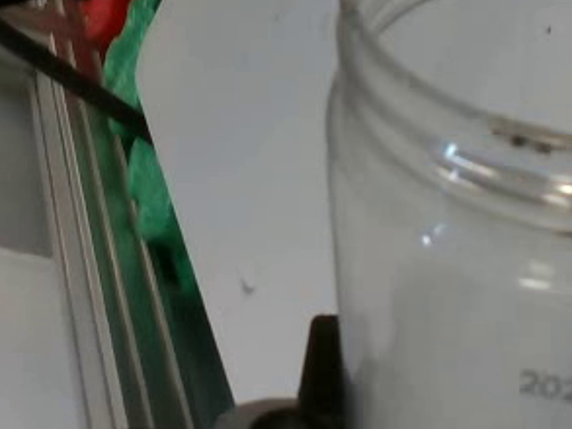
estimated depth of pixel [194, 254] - 685 mm
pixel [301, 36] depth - 628 mm
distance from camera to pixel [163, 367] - 811 mm
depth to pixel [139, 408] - 770 mm
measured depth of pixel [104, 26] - 1099 mm
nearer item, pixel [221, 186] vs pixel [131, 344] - pixel [221, 186]
